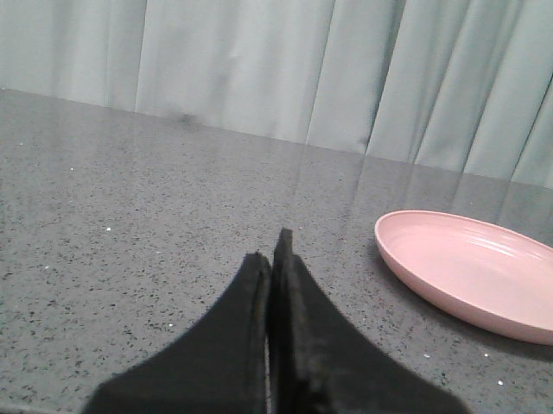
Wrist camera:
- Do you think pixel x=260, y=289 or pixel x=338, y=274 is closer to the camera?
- pixel x=260, y=289
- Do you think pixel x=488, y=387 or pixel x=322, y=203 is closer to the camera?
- pixel x=488, y=387
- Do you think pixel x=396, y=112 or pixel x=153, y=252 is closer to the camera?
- pixel x=153, y=252
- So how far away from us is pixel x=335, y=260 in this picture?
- about 36.9 centimeters
